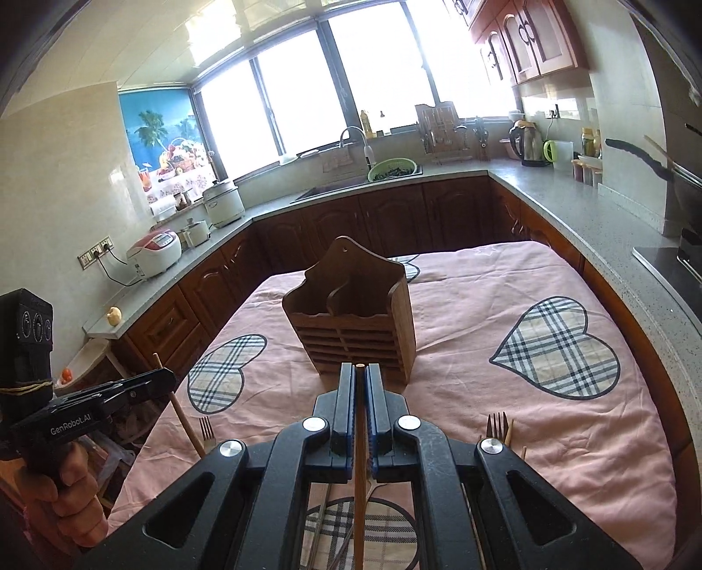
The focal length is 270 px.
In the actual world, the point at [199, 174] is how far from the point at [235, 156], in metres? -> Estimated: 0.386 m.
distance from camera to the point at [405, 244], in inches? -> About 58.7 in.
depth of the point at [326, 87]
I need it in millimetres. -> It's roughly 1609 mm from the lens.
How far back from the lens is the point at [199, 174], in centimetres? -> Looks like 190.1 cm.
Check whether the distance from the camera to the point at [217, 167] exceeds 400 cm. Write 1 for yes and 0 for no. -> 0
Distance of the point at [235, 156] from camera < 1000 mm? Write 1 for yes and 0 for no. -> 0
